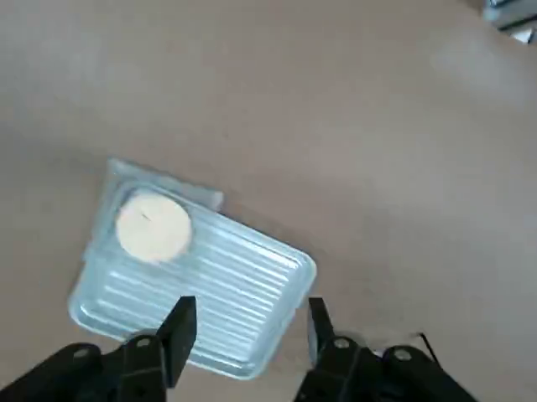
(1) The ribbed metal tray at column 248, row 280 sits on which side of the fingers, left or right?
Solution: left
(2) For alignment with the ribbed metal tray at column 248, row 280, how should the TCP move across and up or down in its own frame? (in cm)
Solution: 2 centimeters to the left, 8 centimeters down
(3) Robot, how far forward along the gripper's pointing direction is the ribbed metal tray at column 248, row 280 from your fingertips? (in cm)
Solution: 26 centimeters
